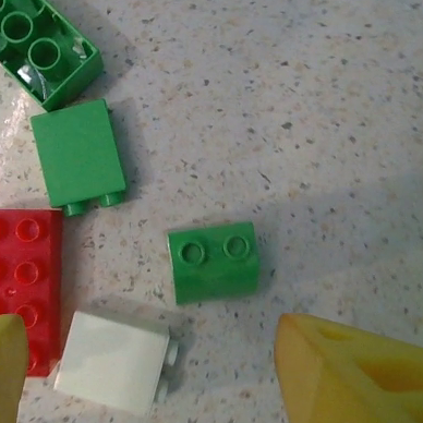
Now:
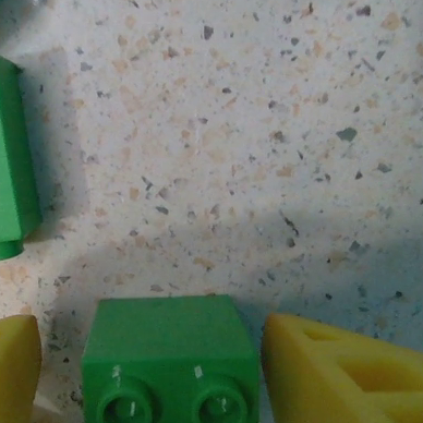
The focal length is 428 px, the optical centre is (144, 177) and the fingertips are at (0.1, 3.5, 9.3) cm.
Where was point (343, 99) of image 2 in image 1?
[282, 108]
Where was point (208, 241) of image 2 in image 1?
[221, 191]
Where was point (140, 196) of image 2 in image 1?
[181, 170]
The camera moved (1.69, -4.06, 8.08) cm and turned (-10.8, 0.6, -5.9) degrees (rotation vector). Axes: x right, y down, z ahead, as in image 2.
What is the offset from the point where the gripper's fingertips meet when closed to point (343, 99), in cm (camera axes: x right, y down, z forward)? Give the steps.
Same point in image 1: (282, 108)
Lens distortion: small
Without the rotation = (282, 108) rotated by (10.8, -0.6, 5.9) degrees = (294, 37)
Shift in y = 37 − 99 = -62 px
Pixels from centre = 37 − 177 = -140 px
Depth = (focal length × move down − pixels from centre × move ahead) / shift = (428 × (-4.06) − (-140) × 8.08) / (-62) = (-1737.68 − (-1131.2)) / (-62) = -606.48 / (-62) = 9.8 cm
Right of the camera = (x − centre x) × depth / focal length = (343 − 144) × 9.8 / 428 = 4.6 cm
Down from the camera = (y − centre y) × depth / focal length = (99 − 177) × 9.8 / 428 = -1.8 cm
From the fingertips = (right, down, depth) − fingertips = (4.6, -1.8, 9.8) − (0.1, 3.5, 9.3) = (4.5, -5.3, 0.5) cm
Between the fingers? no
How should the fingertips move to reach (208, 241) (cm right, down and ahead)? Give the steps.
Same point in image 1: (221, 191)
Lens distortion: small
Without the rotation = (221, 191) rotated by (10.8, -0.6, 5.9) degrees = (219, 118)
Shift in y = 118 − 241 = -123 px
Pixels from centre = 118 − 177 = -59 px
Depth = (focal length × move down − pixels from centre × move ahead) / shift = (428 × (-4.06) − (-59) × 8.08) / (-123) = (-1737.68 − (-476.72)) / (-123) = -1260.96 / (-123) = 10.3 cm
Right of the camera = (x − centre x) × depth / focal length = (208 − 144) × 10.3 / 428 = 1.5 cm
Down from the camera = (y − centre y) × depth / focal length = (241 − 177) × 10.3 / 428 = 1.5 cm
From the fingertips = (right, down, depth) − fingertips = (1.5, 1.5, 10.3) − (0.1, 3.5, 9.3) = (1.4, -2.0, 1.0) cm
Between the fingers? no
